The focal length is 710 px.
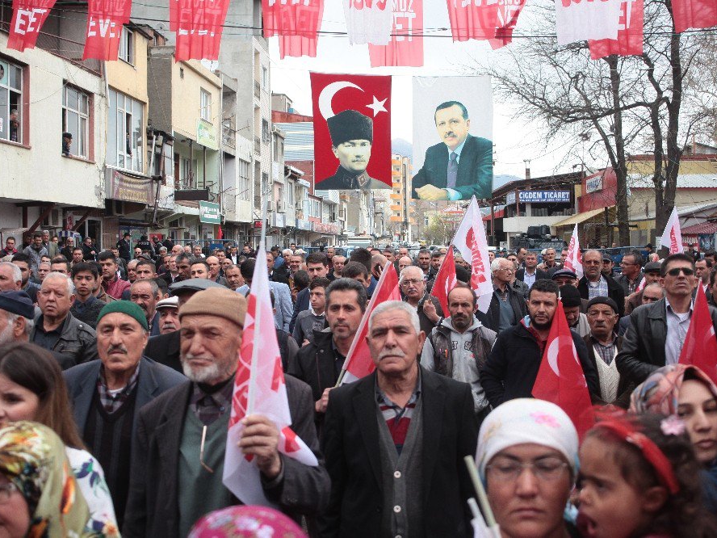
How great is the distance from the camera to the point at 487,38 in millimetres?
11349

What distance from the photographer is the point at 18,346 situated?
297 cm

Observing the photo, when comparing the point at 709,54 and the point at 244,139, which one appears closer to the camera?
the point at 709,54

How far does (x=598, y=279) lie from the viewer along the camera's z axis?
1015 centimetres

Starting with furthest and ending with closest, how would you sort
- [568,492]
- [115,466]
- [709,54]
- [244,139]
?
[244,139], [709,54], [115,466], [568,492]

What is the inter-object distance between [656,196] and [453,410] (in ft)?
69.9

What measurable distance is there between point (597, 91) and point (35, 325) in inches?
763

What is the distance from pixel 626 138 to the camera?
21.4 meters

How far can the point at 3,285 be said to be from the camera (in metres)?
7.17

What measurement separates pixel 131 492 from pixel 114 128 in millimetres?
22915

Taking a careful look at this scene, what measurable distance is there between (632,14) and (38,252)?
1265cm

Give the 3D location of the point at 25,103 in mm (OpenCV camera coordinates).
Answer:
(-8692, -4309, 18449)

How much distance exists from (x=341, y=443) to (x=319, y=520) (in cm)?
39

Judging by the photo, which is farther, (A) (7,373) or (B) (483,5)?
(B) (483,5)

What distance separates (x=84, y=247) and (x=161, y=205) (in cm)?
932

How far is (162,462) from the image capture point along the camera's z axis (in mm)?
2977

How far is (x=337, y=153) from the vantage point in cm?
1201

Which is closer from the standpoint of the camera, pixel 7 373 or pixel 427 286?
pixel 7 373

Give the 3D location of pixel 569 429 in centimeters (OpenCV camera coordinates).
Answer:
(72, 54, 240)

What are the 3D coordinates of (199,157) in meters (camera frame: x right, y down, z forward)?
(-8.14, -5.74, 36.29)

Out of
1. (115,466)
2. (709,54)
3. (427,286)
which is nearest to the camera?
(115,466)

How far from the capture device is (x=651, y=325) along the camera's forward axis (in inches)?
224

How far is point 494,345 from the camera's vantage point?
215 inches
